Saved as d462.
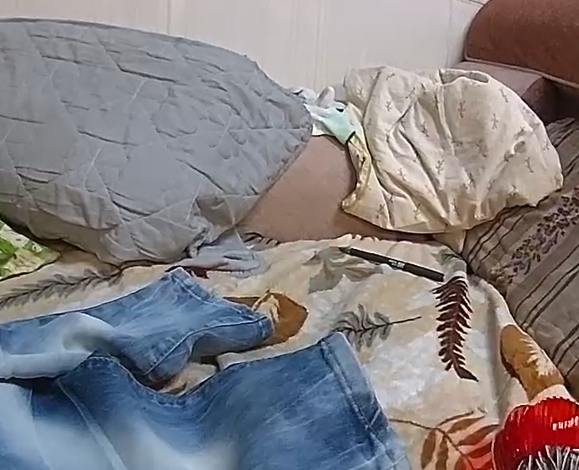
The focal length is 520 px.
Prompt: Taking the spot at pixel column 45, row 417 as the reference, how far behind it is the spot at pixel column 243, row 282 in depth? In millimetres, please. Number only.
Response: 272

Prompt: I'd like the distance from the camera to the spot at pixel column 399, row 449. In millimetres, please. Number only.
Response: 312

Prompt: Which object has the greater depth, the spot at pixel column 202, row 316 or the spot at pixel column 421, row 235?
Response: spot at pixel column 421, row 235

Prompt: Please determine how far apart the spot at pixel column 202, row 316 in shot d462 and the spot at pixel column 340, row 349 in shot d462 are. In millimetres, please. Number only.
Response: 186

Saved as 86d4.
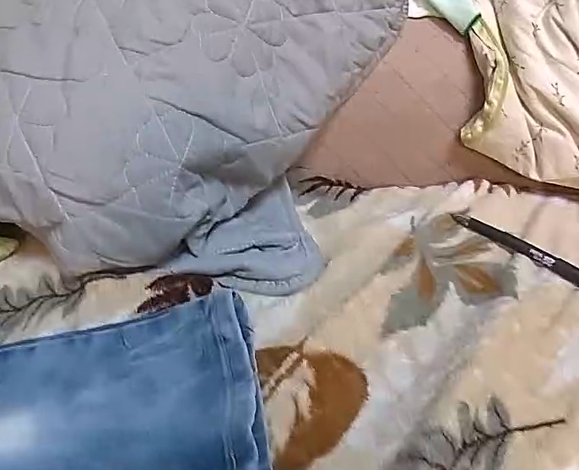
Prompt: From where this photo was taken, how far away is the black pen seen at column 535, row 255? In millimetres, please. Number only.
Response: 415

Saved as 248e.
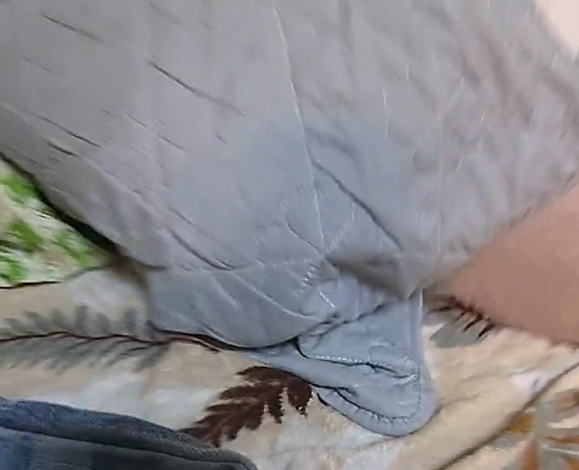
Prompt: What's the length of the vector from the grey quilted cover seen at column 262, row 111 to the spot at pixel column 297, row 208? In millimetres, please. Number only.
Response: 68

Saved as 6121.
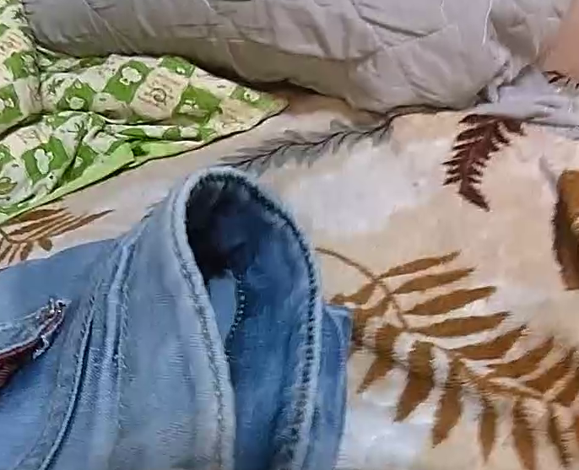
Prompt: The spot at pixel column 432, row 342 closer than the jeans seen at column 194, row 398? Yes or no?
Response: no

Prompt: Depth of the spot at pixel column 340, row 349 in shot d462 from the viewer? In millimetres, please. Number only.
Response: 361

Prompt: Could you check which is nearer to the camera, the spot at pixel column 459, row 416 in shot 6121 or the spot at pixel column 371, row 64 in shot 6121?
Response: spot at pixel column 459, row 416 in shot 6121

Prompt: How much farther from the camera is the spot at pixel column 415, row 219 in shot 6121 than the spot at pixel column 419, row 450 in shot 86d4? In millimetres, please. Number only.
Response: 55

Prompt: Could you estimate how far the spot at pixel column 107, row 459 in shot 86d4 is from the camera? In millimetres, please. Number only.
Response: 262

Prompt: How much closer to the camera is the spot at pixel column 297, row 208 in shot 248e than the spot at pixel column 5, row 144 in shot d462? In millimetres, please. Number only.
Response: 315

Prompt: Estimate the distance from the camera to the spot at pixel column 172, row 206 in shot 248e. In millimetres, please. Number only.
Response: 319

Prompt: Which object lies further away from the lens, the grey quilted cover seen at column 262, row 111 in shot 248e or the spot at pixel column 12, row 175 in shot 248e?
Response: spot at pixel column 12, row 175 in shot 248e

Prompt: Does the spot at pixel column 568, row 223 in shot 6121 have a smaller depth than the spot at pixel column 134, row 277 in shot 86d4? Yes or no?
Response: yes

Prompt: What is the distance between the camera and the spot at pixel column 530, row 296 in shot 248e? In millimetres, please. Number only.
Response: 418

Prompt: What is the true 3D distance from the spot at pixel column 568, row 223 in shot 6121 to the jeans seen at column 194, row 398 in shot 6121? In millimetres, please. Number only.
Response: 263

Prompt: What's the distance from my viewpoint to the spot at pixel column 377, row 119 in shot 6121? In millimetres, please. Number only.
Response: 425

